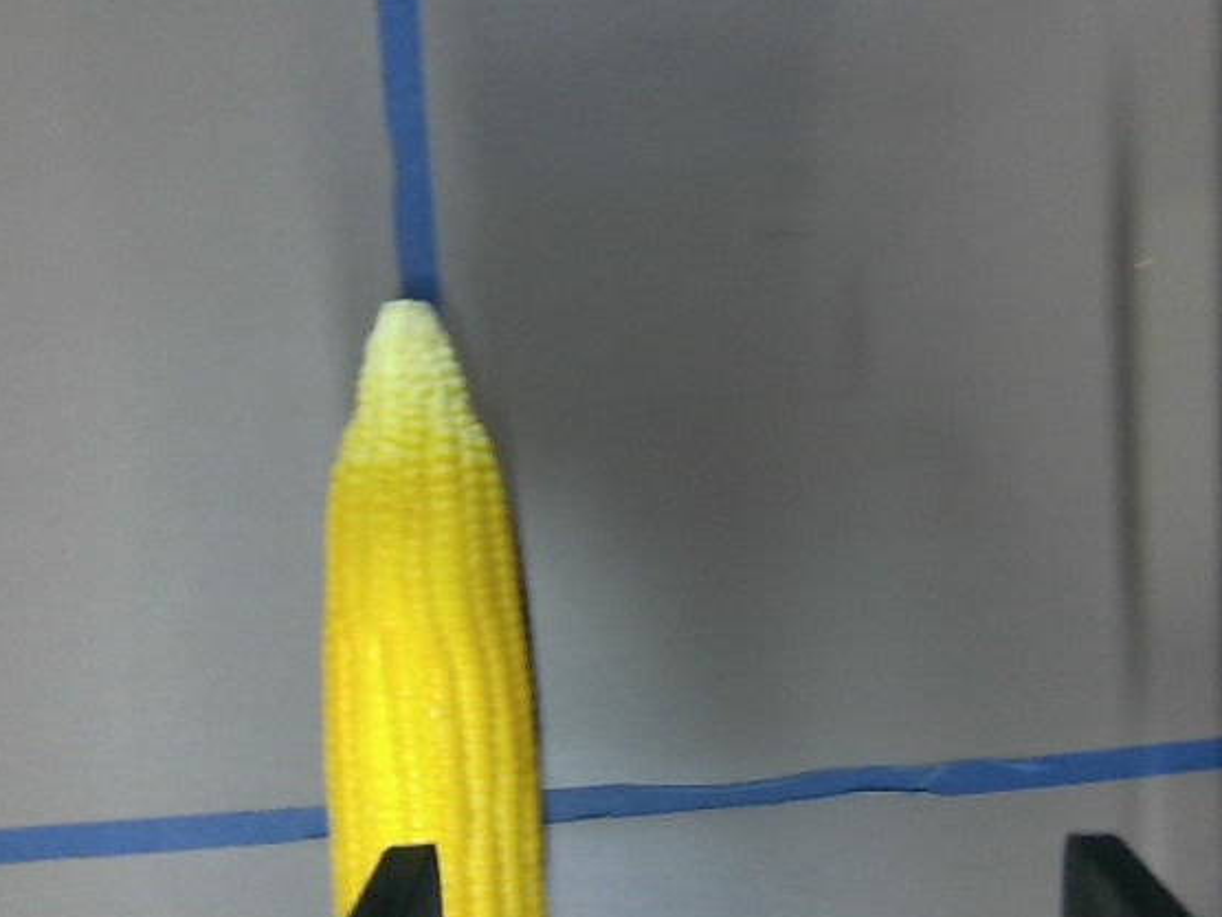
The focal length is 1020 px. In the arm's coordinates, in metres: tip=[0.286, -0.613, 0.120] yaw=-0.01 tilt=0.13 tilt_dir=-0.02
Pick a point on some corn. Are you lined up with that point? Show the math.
Corn: at (427, 680)
Going straight down, the gripper lands at: (662, 667)
Offset right in the image ≈ -0.058 m
Offset up in the image ≈ 0.006 m
Image right, in the arm's axes = (cos(yaw), sin(yaw)) = (cos(-0.01), sin(-0.01)) = (1.000, -0.010)
Image up, in the arm's axes = (-sin(yaw), cos(yaw)) = (0.010, 1.000)
Move = offset right × image right + offset up × image up = -0.058 × (1.000, -0.010) + 0.006 × (0.010, 1.000) = (-0.058, 0.007) m
Target = tip + move = (0.286, -0.613) + (-0.058, 0.007) = (0.228, -0.606) m
Length of the move = √((-0.058)² + 0.007²) = 0.058 m
Lined up (within 0.02 m)? 0.058 ≥ 0.02, so no
